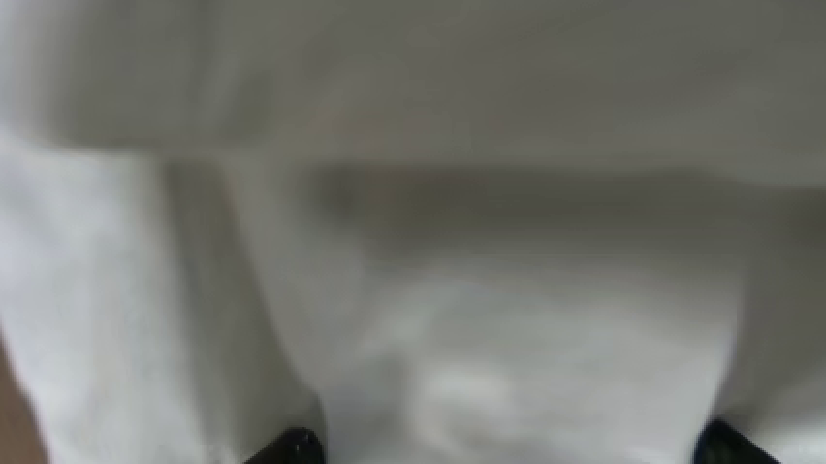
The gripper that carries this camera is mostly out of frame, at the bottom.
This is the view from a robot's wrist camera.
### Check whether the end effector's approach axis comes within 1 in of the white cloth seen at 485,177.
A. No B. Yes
A. No

